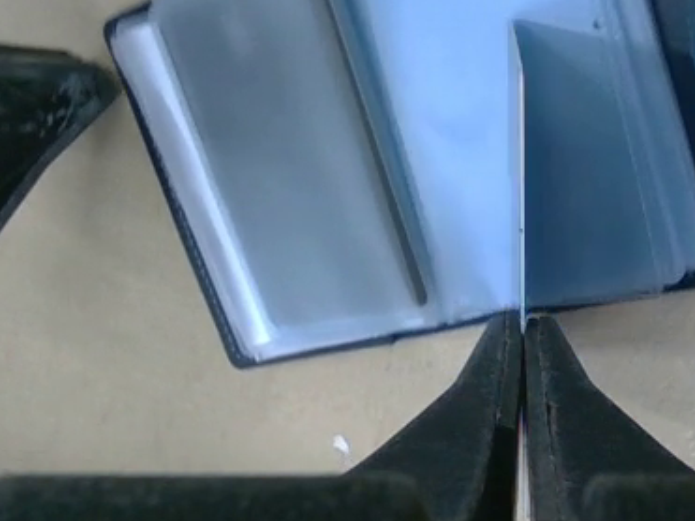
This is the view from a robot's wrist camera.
Give me the direct distance from the spot at <2, 115> to the sleeves at pixel <285, 124>.
0.070 meters

I'd like the distance from the camera to the sleeves at pixel <285, 124>.
0.207 meters

For this image, determine the depth of the spot at <486, 79>.
0.173 meters

Camera distance of the spot at <308, 60>?
0.196 meters

Tell me the distance from the viewpoint to the spot at <456, 405>.
0.099 meters

Depth reading at the spot at <223, 223>?
0.229 meters

